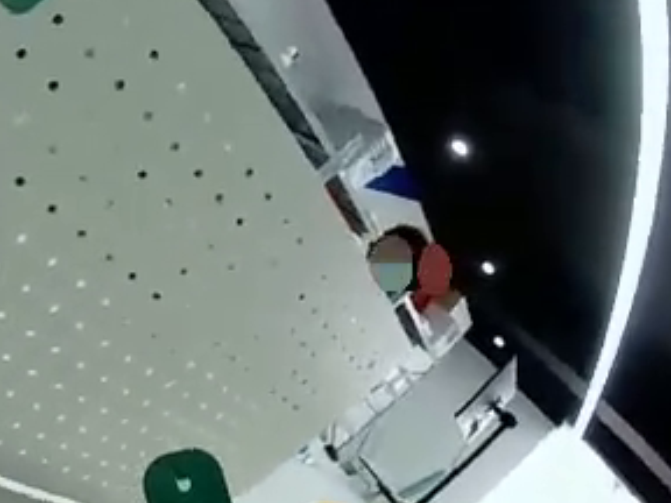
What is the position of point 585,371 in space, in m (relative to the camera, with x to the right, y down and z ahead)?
(2.685, 1.148, 4.570)

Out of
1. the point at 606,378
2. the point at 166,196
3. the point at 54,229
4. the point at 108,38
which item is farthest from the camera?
the point at 606,378

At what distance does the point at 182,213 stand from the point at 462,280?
528.2cm

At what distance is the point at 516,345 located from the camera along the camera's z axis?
531.5 centimetres

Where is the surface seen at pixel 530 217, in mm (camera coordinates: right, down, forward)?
(1588, -282, 3761)

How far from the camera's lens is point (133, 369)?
1.128ft

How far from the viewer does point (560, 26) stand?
2.263 m

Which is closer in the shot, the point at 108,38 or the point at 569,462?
the point at 108,38

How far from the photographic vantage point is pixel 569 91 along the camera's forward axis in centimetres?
256.7

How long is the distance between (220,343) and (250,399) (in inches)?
3.63

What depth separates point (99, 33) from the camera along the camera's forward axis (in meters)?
0.217

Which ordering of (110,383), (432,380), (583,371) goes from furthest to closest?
(432,380) → (583,371) → (110,383)

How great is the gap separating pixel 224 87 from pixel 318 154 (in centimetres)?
276.4

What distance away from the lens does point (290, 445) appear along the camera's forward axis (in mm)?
540

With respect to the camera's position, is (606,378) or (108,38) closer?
(108,38)

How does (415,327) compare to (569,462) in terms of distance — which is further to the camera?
(569,462)

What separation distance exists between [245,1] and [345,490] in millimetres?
2614

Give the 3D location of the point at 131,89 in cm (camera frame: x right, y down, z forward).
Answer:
(-10.8, -9.1, 24.4)

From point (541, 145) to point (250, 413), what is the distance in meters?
3.145

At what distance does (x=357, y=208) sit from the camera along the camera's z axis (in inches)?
126.66

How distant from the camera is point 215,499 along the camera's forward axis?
0.437ft

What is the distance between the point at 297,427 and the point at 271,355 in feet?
0.463

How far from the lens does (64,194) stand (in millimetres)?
248
